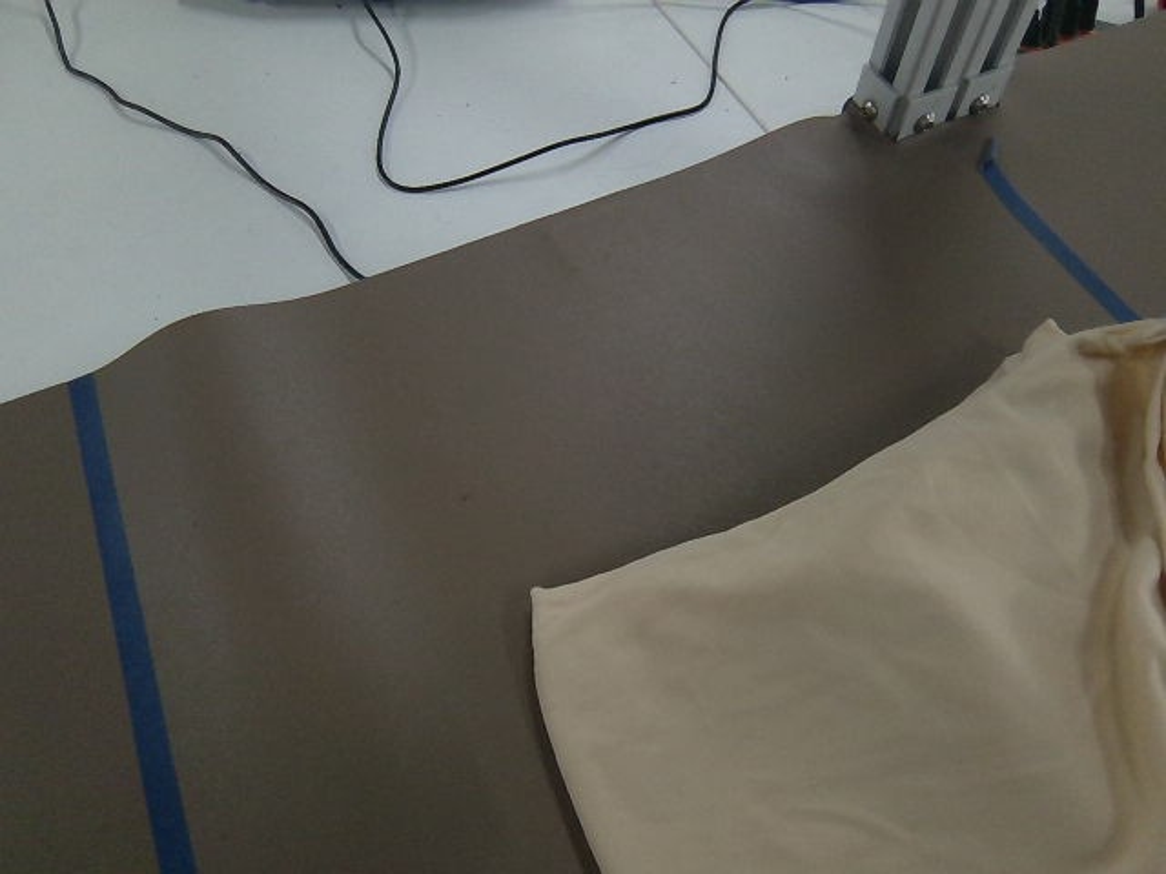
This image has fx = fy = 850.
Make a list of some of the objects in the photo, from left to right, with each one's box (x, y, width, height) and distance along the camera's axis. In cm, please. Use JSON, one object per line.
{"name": "blue tape strip", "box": [69, 375, 128, 499], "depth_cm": 25.8}
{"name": "beige cloth", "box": [532, 320, 634, 554], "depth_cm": 27.6}
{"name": "blue tape strip", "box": [980, 138, 160, 184], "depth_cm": 39.5}

